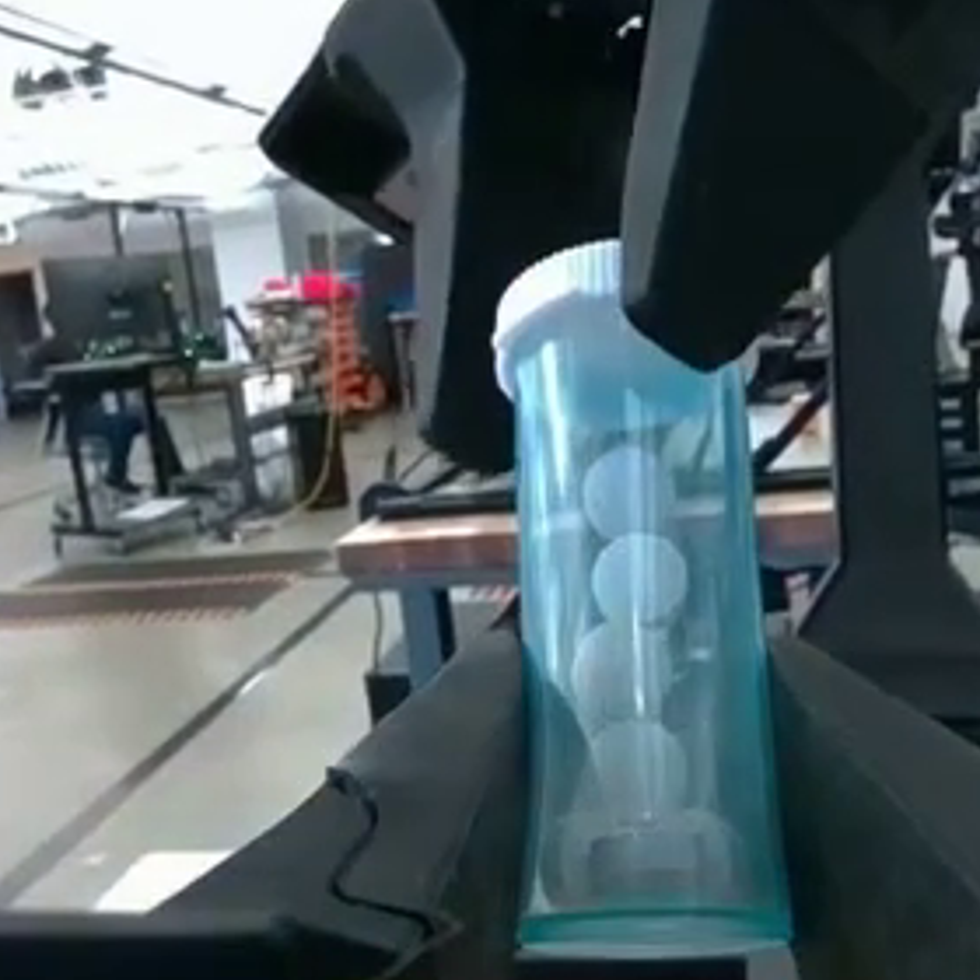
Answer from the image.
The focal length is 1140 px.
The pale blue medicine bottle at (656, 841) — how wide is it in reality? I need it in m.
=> Best guess: 0.021 metres.
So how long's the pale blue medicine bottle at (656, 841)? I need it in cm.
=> Looks like 5.6 centimetres.
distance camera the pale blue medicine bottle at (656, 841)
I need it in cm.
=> I'd estimate 9.0 centimetres.
